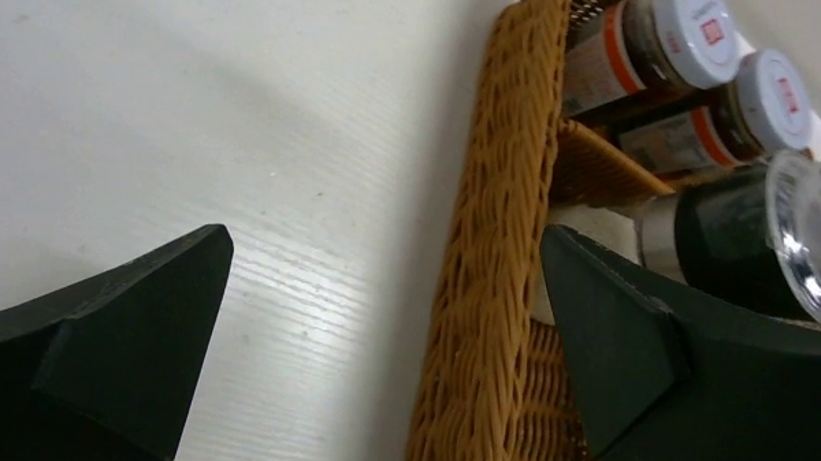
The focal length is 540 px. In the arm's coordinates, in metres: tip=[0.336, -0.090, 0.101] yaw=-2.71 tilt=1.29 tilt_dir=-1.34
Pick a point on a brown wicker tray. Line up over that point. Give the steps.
Brown wicker tray: at (497, 434)
Where the gripper would land: (266, 279)
Gap right in the image ≈ 0.066 m
Gap up in the image ≈ -0.057 m
Image right, in the arm's axes = (cos(yaw), sin(yaw)) = (cos(-2.71), sin(-2.71)) = (-0.908, -0.418)
Image up, in the arm's axes = (-sin(yaw), cos(yaw)) = (0.418, -0.908)
Move = gap right × image right + gap up × image up = 0.066 × (-0.908, -0.418) + (-0.057) × (0.418, -0.908) = (-0.084, 0.024) m
Goal = tip + move = (0.336, -0.090) + (-0.084, 0.024) = (0.252, -0.066) m
Length of the move = √((-0.084)² + 0.024²) = 0.087 m
Already lined up (within 0.02 m)? 0.087 ≥ 0.02, so no
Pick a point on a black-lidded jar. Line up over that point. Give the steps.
Black-lidded jar: at (756, 238)
Where the gripper would land: (266, 279)
Gap right in the image ≈ 0.120 m
Gap up in the image ≈ 0.007 m
Image right, in the arm's axes = (cos(yaw), sin(yaw)) = (cos(-2.71), sin(-2.71)) = (-0.908, -0.418)
Image up, in the arm's axes = (-sin(yaw), cos(yaw)) = (0.418, -0.908)
Move = gap right × image right + gap up × image up = 0.120 × (-0.908, -0.418) + 0.007 × (0.418, -0.908) = (-0.106, -0.057) m
Goal = tip + move = (0.336, -0.090) + (-0.106, -0.057) = (0.230, -0.147) m
Length of the move = √((-0.106)² + (-0.057)²) = 0.120 m
Already lined up (within 0.02 m)? 0.120 ≥ 0.02, so no
